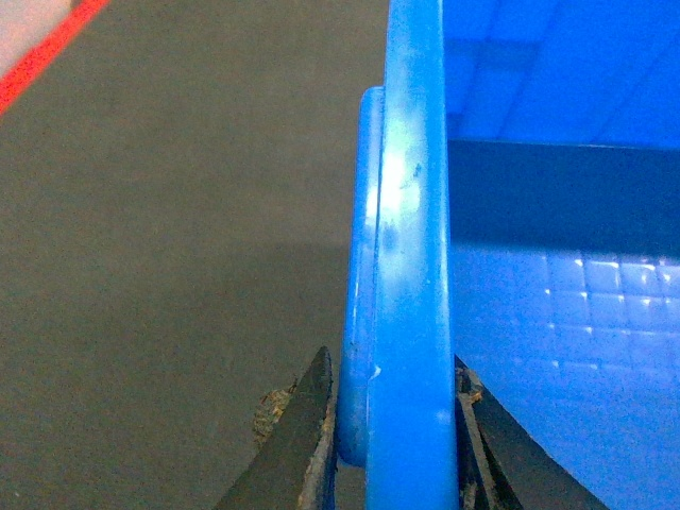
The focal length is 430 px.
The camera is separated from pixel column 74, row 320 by 0.338 meters.
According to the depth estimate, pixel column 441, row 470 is 0.069 meters from the camera.
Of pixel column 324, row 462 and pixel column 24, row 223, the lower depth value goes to pixel column 324, row 462.
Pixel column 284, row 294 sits 0.354 meters from the camera.
